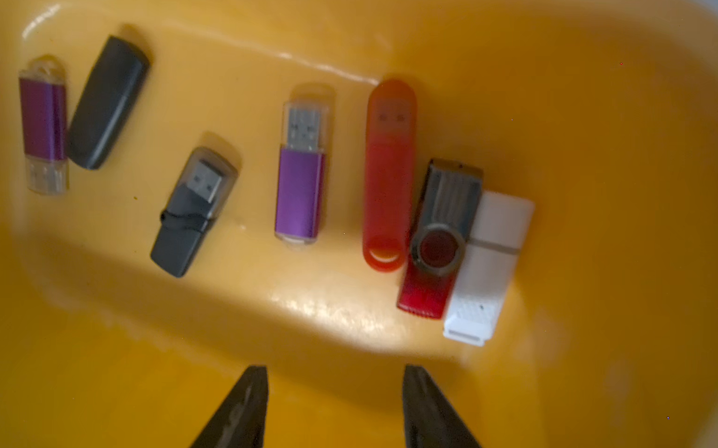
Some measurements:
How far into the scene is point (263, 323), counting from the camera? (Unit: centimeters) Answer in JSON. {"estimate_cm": 14.4}
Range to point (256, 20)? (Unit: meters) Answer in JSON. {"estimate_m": 0.108}
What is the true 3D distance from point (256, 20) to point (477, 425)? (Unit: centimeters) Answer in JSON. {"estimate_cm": 17.0}
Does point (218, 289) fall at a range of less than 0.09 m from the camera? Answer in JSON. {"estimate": false}
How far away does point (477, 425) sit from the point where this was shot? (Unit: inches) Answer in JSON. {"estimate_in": 5.4}
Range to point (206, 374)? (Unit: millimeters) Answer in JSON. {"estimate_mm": 144}
